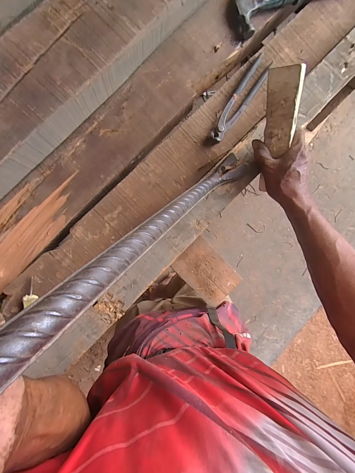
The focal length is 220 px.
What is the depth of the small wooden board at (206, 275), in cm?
55.3
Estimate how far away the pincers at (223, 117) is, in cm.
46.7
